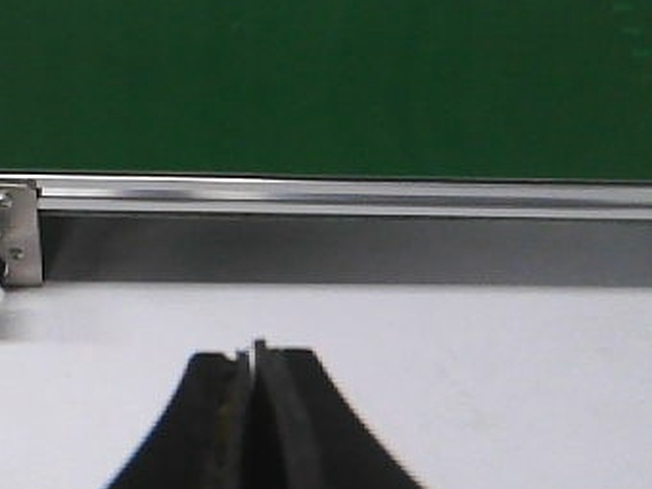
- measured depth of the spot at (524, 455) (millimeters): 379
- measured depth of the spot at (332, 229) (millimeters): 428
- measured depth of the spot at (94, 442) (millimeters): 351
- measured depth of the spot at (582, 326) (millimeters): 420
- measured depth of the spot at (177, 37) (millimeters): 383
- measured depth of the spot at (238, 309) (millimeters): 395
